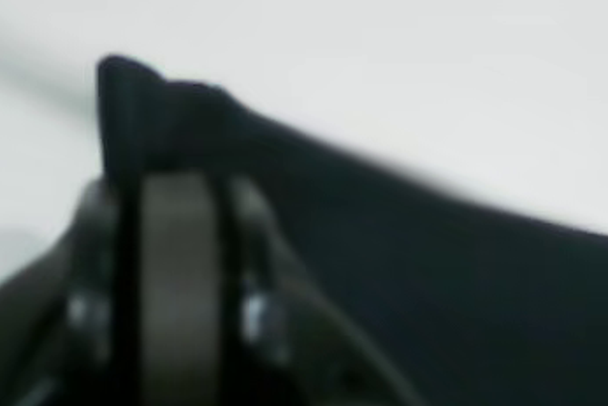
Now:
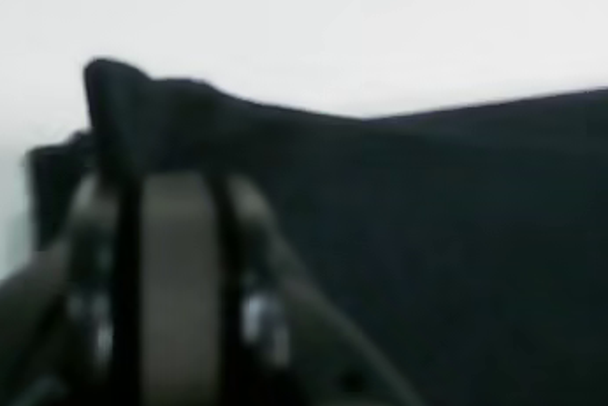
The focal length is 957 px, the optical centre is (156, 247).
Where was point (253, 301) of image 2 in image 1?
on the gripper
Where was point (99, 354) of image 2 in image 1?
on the gripper
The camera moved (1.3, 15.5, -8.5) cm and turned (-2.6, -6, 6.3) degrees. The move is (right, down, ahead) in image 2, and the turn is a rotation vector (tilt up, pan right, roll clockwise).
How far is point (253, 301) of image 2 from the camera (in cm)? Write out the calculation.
Same point in image 1: it moves with the camera, so can't triangulate
Estimated depth ≈ 9.9 cm
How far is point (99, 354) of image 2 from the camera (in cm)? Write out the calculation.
Same point in image 1: it moves with the camera, so can't triangulate
Estimated depth ≈ 9.9 cm
